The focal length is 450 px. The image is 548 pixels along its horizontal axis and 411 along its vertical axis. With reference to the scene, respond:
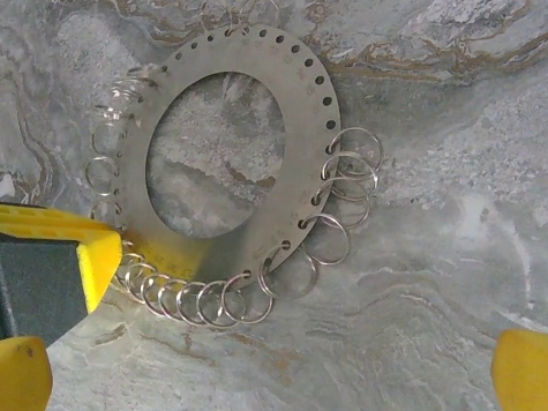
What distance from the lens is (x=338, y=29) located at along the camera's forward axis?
208 mm

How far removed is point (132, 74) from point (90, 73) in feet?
0.129

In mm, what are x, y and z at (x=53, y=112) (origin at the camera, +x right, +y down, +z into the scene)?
(-151, -64, 302)

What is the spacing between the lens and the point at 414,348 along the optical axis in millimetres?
172

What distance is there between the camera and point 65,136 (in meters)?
0.292

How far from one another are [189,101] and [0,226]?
112mm

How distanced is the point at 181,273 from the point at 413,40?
15.4 centimetres

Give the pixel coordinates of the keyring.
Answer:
(325,164)

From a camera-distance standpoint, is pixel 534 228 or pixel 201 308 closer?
pixel 534 228

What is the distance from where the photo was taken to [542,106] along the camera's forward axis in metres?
0.164

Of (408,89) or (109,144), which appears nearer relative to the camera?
(408,89)

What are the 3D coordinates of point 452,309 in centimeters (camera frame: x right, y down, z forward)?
(6.6, 3.8, 16.8)

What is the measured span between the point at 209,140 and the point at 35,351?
0.516ft

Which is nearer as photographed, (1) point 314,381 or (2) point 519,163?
(2) point 519,163

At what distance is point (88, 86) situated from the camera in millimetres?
289

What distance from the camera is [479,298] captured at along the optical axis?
0.540 feet

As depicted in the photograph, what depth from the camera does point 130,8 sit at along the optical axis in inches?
11.09

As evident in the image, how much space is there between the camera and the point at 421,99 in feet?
0.607
